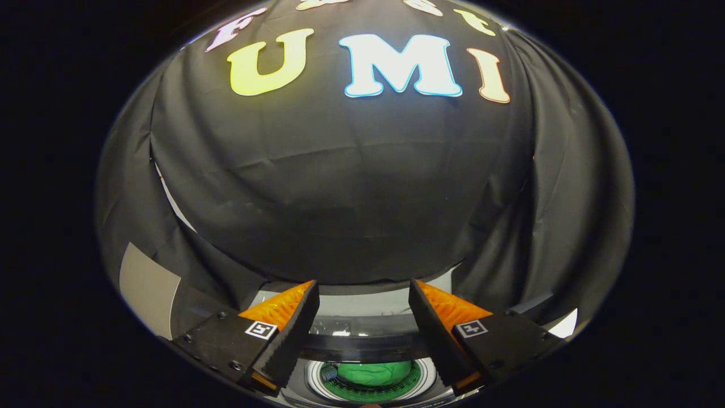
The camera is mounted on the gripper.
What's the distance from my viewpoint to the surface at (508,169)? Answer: I'd say 61.6 cm.
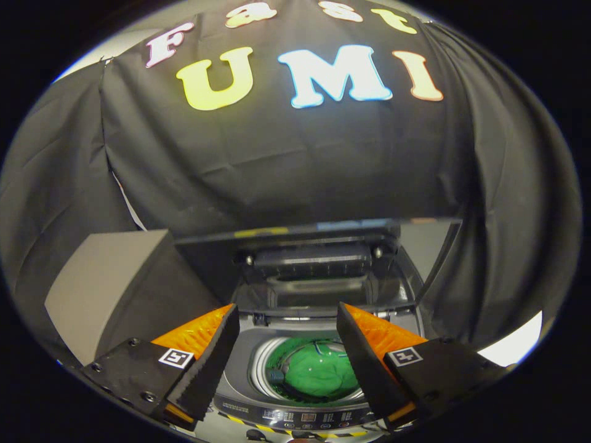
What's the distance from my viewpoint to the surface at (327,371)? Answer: I'd say 27.6 cm.
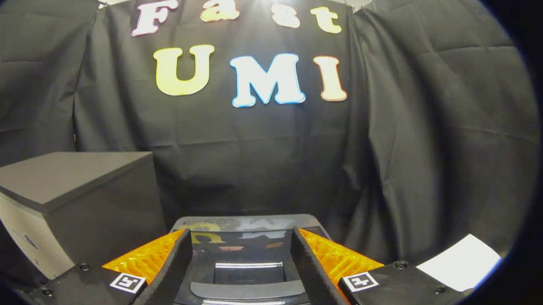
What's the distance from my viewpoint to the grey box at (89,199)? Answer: I'd say 17.3 cm.
